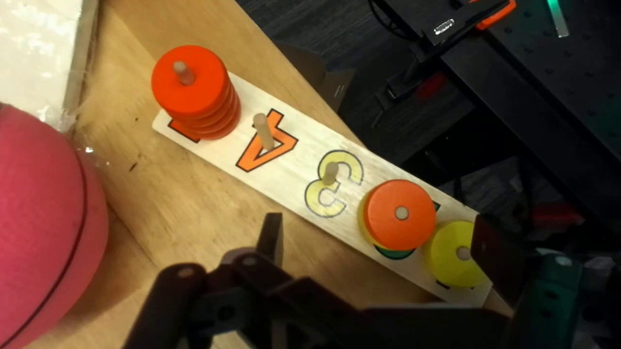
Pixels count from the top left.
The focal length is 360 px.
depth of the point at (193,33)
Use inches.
9.2 inches

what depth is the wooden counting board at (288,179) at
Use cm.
20.6 centimetres

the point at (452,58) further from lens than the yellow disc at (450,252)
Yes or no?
Yes

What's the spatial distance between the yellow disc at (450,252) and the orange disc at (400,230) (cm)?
3.3 centimetres

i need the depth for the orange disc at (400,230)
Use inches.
7.1 inches

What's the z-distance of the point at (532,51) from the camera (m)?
0.316 metres

